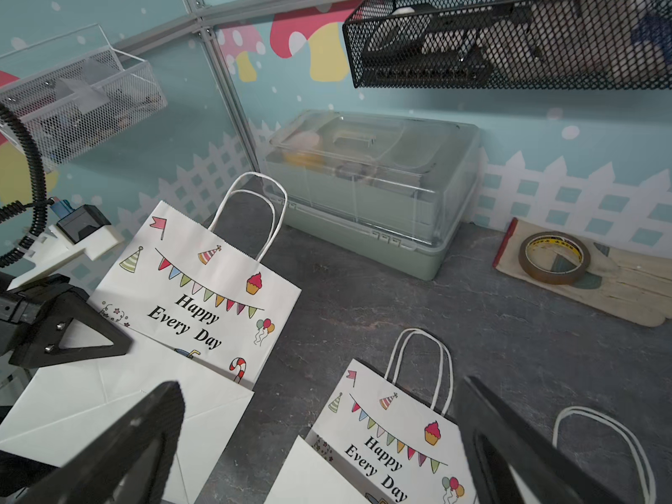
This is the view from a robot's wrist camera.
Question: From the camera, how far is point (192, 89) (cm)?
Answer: 73.2 centimetres.

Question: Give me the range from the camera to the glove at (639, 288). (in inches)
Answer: 19.4 inches.

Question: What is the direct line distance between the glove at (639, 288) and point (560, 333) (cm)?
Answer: 15.0 centimetres.

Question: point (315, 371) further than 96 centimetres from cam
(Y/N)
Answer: N.

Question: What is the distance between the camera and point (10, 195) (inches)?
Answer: 19.9 inches.

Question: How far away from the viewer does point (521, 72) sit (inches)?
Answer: 12.6 inches.

